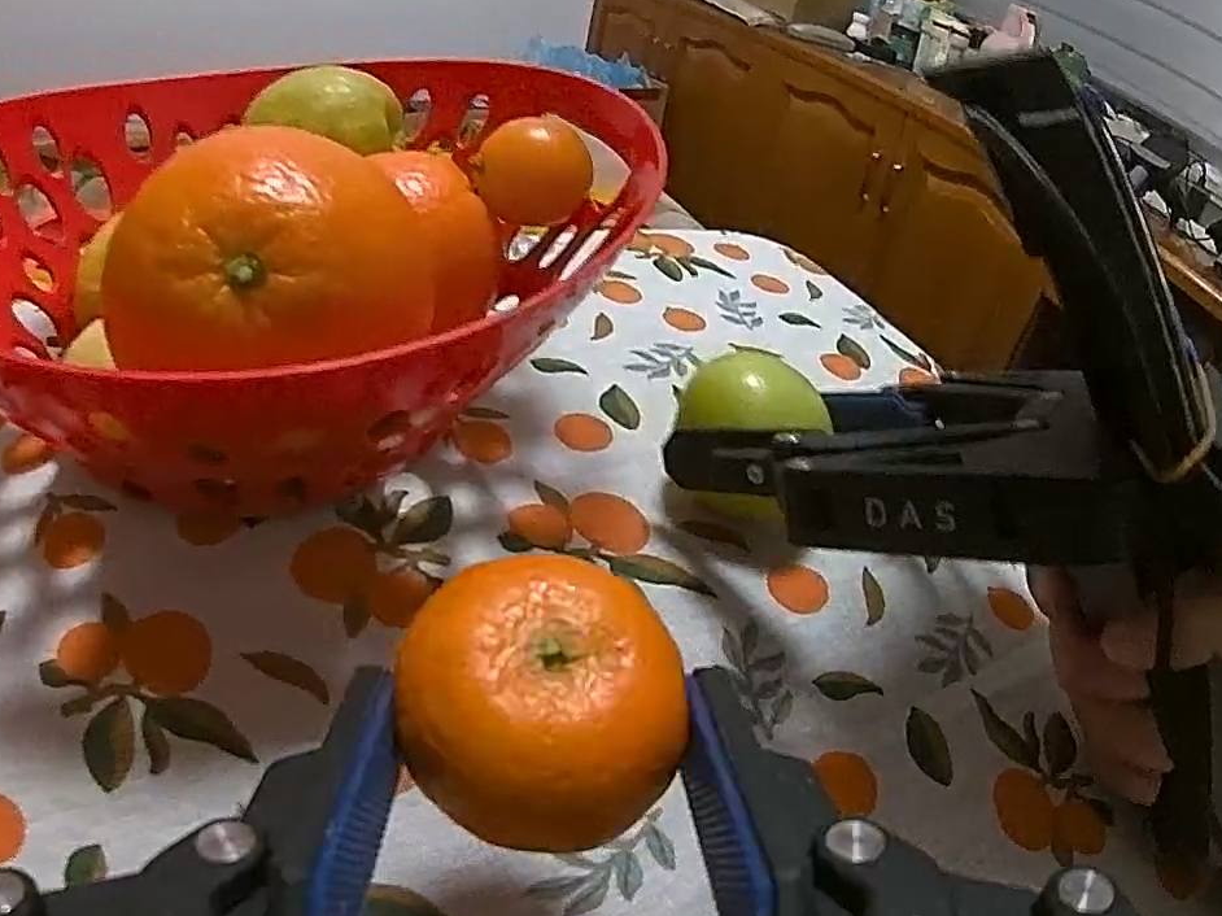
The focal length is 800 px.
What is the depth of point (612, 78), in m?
1.778
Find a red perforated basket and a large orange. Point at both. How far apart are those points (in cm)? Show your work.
Red perforated basket: at (288, 437), depth ≈ 16.0 cm
Large orange: at (540, 719), depth ≈ 10.1 cm
Offset across the image ≈ 6.6 cm
Depth offset = 16.0 - 10.1 = 5.9 cm
Straight-line distance = √(offset across the image² + depth offset²) = √(6.6² + 5.9²) = 8.9 cm
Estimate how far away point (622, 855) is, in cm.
16.9
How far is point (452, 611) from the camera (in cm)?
11.3
